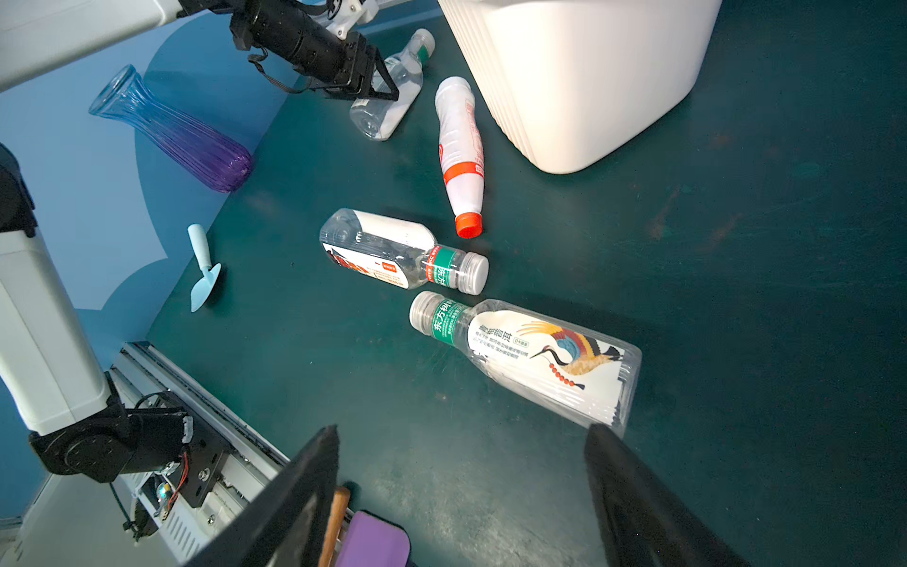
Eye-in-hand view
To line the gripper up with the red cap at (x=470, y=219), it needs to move 2 cm to the right.
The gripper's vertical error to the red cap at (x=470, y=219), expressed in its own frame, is 3 cm down.
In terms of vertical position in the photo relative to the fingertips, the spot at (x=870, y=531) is further down.
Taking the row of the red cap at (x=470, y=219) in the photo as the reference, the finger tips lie below it.
